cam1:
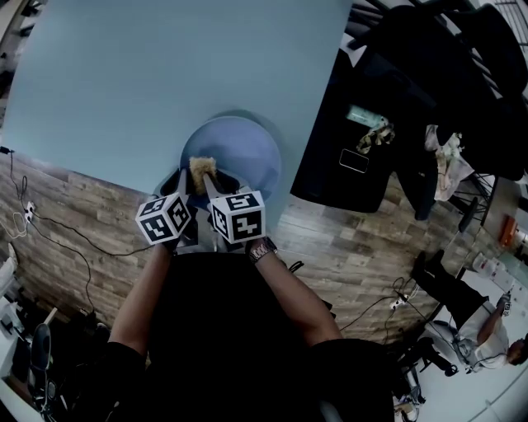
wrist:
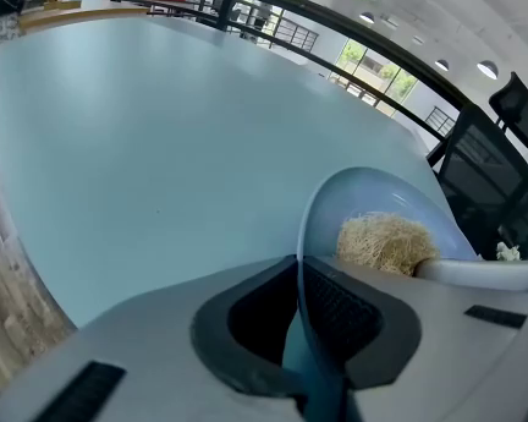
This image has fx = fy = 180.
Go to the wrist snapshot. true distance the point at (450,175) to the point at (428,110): 6537 millimeters
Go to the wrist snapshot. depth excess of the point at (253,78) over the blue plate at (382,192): 135 millimeters
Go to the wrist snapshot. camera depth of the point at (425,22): 1928 millimeters
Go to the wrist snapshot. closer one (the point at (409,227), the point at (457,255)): The point at (409,227)
